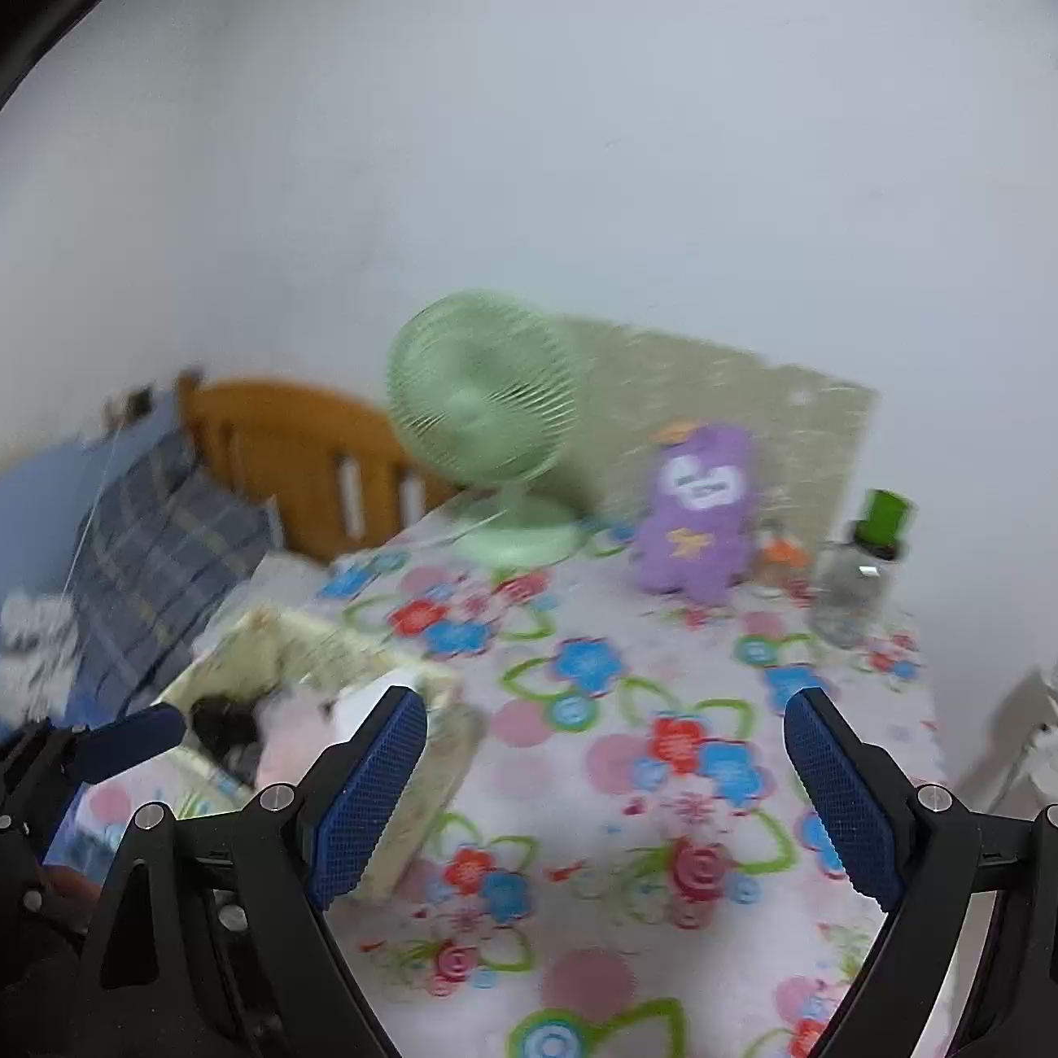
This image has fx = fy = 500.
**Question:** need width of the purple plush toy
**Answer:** About 12.7 cm

